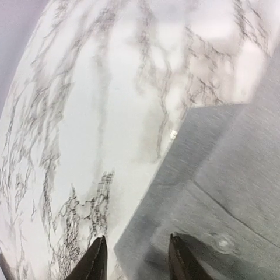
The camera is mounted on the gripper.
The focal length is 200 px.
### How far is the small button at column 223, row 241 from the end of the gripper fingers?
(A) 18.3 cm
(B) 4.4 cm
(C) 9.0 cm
B

